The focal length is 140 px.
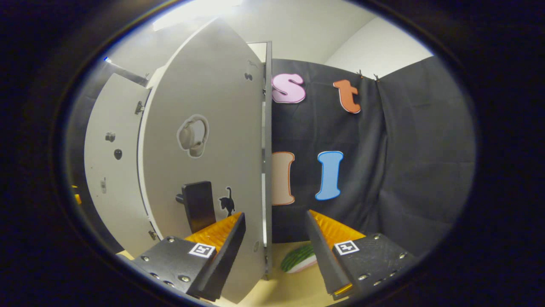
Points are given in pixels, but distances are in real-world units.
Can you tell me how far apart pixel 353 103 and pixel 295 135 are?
0.477 m

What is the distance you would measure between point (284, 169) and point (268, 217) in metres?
0.423

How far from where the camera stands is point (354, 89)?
0.713 m

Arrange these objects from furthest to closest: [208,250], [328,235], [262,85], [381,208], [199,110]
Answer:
1. [381,208]
2. [262,85]
3. [199,110]
4. [328,235]
5. [208,250]

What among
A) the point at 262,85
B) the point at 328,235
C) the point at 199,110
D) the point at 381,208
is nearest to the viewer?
the point at 328,235

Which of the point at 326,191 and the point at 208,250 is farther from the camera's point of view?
the point at 326,191

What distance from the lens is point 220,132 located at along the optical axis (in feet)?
0.591

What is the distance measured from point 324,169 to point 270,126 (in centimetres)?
51.3

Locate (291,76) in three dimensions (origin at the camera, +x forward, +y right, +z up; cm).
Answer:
(68.8, 10.8, 54.8)

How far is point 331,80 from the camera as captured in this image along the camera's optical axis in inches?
27.79

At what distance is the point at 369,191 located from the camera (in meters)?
0.717

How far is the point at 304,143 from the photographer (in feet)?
2.297

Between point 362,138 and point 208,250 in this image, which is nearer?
point 208,250

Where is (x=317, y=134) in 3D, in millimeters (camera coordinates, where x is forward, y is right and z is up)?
(701, 242, 134)

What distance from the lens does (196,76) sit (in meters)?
0.120

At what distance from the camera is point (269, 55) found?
0.331 meters

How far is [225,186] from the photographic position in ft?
0.595

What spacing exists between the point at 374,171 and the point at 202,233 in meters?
0.958

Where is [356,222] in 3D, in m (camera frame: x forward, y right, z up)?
(0.727, 0.584, -0.522)

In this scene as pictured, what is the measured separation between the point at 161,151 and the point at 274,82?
760 mm

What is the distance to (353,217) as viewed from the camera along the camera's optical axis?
725mm

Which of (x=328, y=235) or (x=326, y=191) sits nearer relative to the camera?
(x=328, y=235)

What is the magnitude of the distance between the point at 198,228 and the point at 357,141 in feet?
2.824
